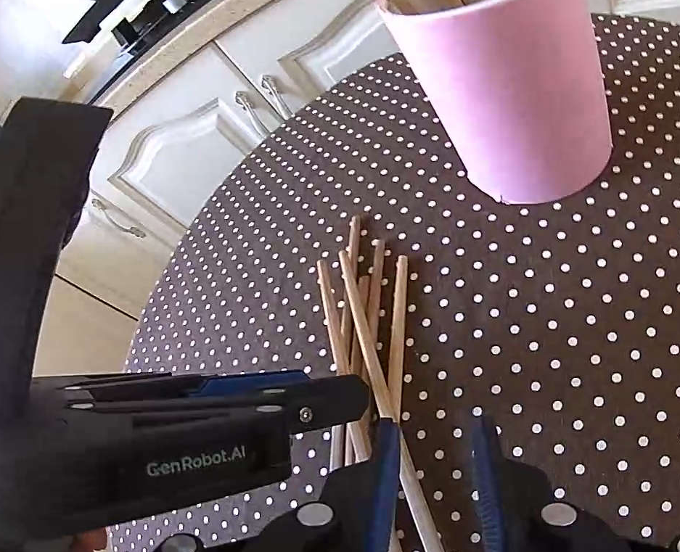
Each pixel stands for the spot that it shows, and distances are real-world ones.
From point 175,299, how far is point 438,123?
23.0cm

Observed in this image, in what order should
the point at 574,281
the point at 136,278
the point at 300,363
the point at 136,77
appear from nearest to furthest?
the point at 574,281, the point at 300,363, the point at 136,77, the point at 136,278

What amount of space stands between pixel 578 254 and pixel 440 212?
0.252ft

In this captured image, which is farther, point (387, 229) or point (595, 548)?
point (387, 229)

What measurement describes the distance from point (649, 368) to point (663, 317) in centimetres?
2.2

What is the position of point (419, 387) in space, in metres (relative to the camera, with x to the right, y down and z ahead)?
(0.034, 0.049, 0.189)

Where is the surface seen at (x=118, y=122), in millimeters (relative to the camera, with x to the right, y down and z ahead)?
(-358, -241, 615)

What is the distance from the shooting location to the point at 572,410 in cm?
14.7

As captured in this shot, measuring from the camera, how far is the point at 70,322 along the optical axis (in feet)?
3.446

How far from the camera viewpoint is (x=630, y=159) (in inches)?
7.12

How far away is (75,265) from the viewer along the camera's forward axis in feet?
3.222

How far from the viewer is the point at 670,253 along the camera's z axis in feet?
0.498

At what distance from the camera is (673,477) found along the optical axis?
0.370 ft

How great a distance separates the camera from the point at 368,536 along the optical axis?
75 millimetres

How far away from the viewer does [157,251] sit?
0.926m

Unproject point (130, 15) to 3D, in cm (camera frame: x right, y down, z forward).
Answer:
(-39.1, -45.3, 62.4)

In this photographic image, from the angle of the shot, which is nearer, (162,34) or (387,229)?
(387,229)

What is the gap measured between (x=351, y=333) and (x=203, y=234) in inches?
7.35

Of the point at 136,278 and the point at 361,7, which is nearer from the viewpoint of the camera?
the point at 361,7

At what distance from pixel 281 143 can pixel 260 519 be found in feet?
0.902

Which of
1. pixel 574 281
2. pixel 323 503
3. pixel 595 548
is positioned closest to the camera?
pixel 595 548

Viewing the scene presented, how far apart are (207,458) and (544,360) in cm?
13.4

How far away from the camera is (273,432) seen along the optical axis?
103 mm
